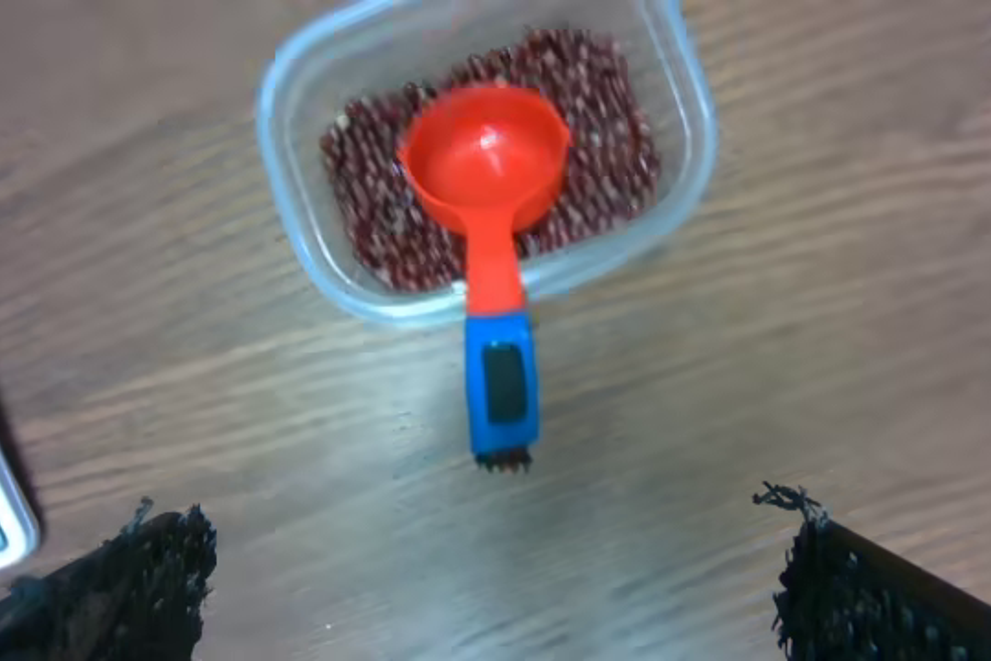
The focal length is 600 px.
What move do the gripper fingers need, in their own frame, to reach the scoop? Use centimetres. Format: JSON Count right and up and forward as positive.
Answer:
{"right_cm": -1.1, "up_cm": 3.3, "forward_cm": 19.0}
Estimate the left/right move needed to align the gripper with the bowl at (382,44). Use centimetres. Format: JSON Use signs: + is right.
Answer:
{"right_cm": -4.8}
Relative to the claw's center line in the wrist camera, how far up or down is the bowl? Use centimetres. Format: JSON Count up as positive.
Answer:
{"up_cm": 7.5}
